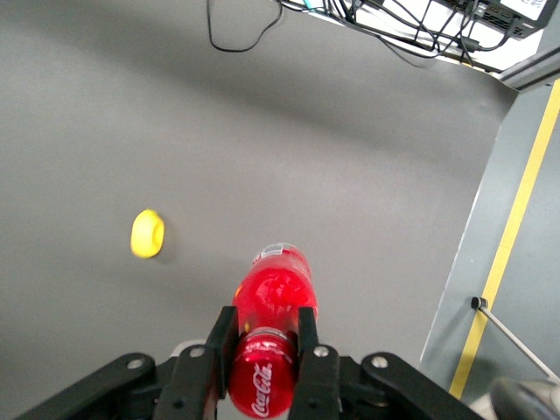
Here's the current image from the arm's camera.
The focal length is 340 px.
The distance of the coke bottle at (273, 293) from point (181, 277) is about 50.6 centimeters.
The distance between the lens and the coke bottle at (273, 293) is 17.2 centimeters.
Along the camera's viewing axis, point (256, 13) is 62.4 centimeters out.
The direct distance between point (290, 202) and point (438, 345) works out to 115.6 centimeters.
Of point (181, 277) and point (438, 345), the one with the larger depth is point (438, 345).
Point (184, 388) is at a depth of 8.6 centimeters.
